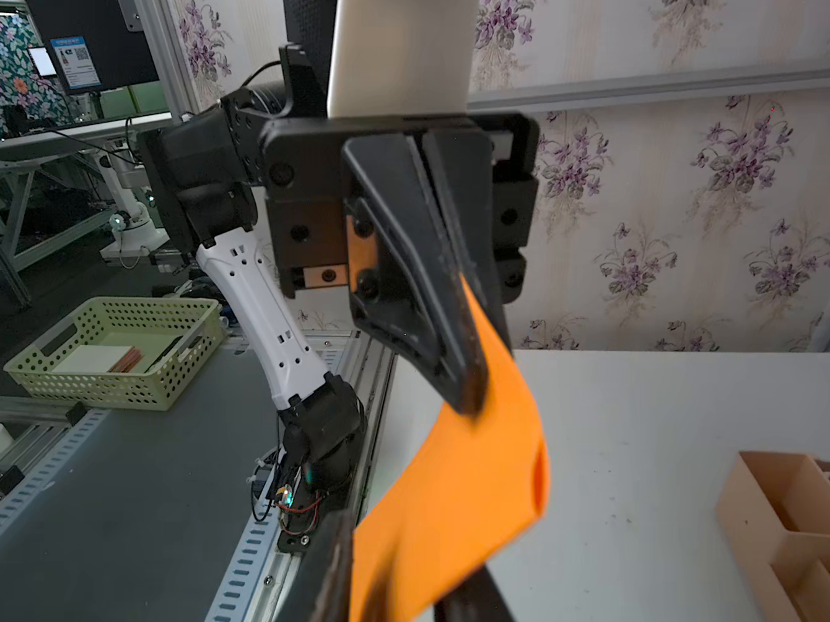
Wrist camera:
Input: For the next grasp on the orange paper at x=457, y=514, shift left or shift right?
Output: right
